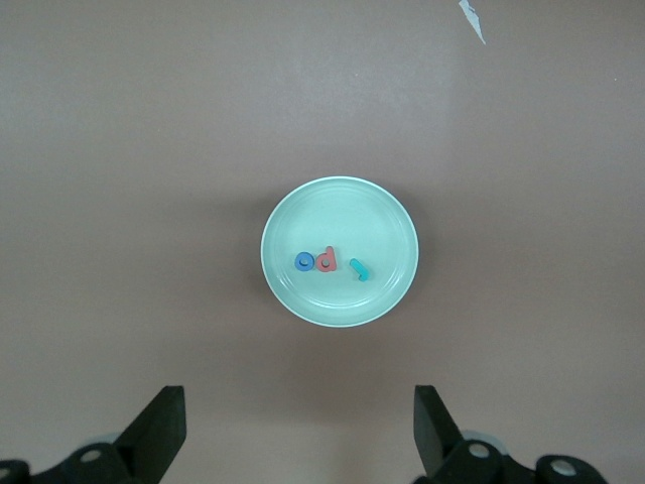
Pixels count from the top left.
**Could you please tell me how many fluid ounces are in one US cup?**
8 US fluid ounces

**the point at (298, 406) vs the point at (90, 86), which is further away
Answer in a sentence.**
Of the point at (298, 406) and the point at (90, 86), the one farther from the camera is the point at (298, 406).

**The green plate at (343, 212): more than 200 mm from the lens or not? Reply YES or NO.**
YES

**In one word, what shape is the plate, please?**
Round

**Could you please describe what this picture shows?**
A pale turquoise plate holding three small, colourful letter-like pieces sits on a plain grayish-brown surface, with two black gripper fingers at the bottom edge.

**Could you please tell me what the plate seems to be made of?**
It seems to be made of plastic.

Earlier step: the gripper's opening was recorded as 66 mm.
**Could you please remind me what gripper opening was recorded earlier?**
The recorded gripper opening was 66 mm.

